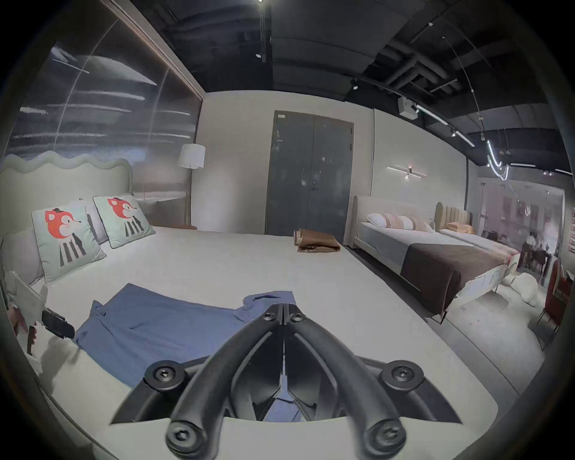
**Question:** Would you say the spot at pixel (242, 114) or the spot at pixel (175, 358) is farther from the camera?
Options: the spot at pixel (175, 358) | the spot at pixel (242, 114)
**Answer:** the spot at pixel (242, 114)

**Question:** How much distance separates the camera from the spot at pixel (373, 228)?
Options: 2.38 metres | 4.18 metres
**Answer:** 2.38 metres

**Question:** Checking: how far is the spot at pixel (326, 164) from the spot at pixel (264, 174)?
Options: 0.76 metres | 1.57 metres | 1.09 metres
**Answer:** 1.09 metres

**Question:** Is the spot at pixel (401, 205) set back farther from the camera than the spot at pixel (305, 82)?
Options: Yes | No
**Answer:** Yes

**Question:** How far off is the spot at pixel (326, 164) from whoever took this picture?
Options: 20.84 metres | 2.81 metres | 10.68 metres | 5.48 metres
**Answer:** 2.81 metres

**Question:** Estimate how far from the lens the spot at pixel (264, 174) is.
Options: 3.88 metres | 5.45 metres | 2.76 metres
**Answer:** 2.76 metres

